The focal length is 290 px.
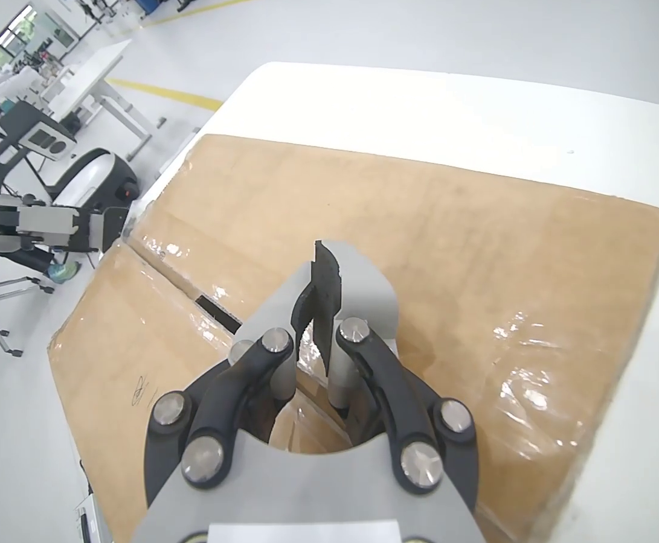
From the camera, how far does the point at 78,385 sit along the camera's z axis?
7.39 inches

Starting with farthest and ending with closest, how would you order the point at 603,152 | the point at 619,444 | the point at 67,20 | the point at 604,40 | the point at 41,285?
the point at 67,20
the point at 41,285
the point at 604,40
the point at 603,152
the point at 619,444

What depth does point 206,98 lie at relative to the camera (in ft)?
6.435

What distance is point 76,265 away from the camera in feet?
5.801

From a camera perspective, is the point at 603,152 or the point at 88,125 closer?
the point at 603,152

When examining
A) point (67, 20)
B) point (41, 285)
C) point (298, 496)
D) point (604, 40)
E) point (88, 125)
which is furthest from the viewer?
point (67, 20)

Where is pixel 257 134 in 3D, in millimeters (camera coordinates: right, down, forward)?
(-136, -255, 518)

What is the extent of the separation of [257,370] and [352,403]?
1.41 inches

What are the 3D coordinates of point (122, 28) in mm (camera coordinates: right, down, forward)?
(-3228, -3803, 3956)

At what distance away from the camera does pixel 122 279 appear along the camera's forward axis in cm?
20.3

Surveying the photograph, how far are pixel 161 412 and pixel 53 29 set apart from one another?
7035mm

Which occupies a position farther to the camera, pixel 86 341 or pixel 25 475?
pixel 25 475

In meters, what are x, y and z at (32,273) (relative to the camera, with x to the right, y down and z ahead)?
(-2.135, 0.020, 1.884)

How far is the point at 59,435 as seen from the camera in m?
1.271

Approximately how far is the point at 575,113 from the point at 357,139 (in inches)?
9.80

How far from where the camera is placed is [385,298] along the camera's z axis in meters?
0.093

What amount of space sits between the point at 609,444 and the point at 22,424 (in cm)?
235.7

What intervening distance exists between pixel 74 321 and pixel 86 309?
1.5 centimetres

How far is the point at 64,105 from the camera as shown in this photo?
4.604 ft

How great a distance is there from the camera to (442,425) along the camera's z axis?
67mm

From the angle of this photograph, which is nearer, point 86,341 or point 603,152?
point 86,341

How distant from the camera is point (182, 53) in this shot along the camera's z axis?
2612 mm

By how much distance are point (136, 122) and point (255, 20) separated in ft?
4.727
